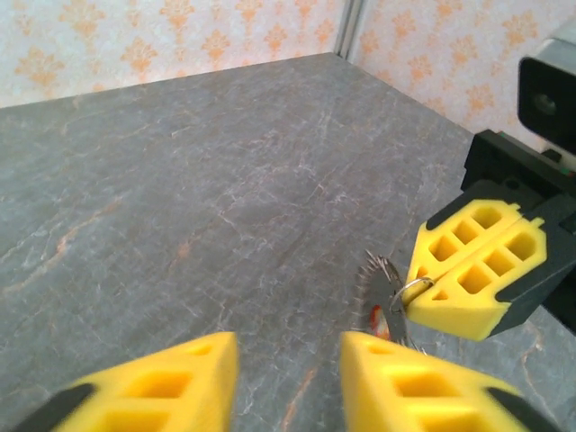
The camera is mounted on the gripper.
Query: If I'm looking through this camera, how far away is the point at 402,95 (cm)?
Result: 70.6
Query: In the actual world, the point at 53,170 is how far from the point at 105,268 (cm)?
Result: 16.4
Query: Which is closer to the camera if you compare the point at 149,346 and the point at 399,24?
Result: point at 149,346
Query: Of the two, the point at 381,380 and the point at 53,170, which is closest to the camera?
Result: point at 381,380
Query: At what distance from the camera does the point at 257,341 appear (cm)?
Result: 30.1
